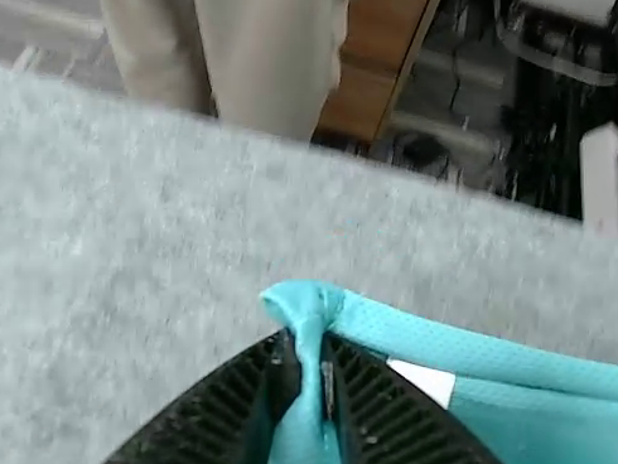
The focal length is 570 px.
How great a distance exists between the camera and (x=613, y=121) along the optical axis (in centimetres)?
108.2

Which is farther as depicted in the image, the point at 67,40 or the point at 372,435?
the point at 67,40

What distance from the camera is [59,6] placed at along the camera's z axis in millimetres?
1232

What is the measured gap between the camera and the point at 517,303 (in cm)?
28.8

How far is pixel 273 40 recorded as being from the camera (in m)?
0.512

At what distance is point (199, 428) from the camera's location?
0.095 meters

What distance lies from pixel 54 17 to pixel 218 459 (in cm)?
132.6

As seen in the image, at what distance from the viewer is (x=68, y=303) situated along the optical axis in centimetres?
26.4

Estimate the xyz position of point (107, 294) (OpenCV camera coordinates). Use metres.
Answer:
(-0.093, 0.029, 0.268)

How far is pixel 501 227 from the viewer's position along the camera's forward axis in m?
0.309

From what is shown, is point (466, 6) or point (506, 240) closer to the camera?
point (506, 240)

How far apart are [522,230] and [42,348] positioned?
244mm

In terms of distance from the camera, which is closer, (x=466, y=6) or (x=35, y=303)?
(x=35, y=303)

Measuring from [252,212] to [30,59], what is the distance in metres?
1.053

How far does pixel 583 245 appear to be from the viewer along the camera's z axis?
0.309 m

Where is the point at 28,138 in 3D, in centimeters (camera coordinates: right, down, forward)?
(-14.5, -4.8, 30.5)

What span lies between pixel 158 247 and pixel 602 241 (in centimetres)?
23.7
